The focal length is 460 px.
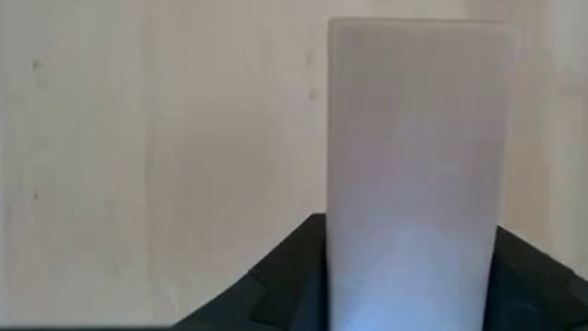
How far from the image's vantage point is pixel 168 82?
0.183 m

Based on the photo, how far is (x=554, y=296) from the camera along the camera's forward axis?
0.064 meters

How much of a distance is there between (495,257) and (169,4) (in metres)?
0.156

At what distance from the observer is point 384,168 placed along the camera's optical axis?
0.237 ft

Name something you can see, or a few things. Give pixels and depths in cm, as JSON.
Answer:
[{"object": "pale tan block", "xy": [417, 175], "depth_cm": 7.2}]

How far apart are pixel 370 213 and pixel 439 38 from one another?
0.030 metres

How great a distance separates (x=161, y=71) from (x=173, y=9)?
0.025m

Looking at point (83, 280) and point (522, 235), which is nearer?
point (83, 280)

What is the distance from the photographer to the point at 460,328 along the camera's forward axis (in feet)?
0.258

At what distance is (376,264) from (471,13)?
17.6cm

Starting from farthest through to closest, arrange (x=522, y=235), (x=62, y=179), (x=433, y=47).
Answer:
1. (x=522, y=235)
2. (x=62, y=179)
3. (x=433, y=47)

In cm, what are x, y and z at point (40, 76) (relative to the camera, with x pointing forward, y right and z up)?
(17.4, -9.2, 3.2)

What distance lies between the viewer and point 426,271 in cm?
7.6

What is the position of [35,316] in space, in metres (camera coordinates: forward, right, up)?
(0.173, -0.092, -0.054)

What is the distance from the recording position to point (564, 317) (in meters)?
0.058

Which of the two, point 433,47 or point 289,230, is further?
point 289,230

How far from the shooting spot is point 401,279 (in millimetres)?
77

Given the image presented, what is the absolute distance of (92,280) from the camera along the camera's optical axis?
177 mm
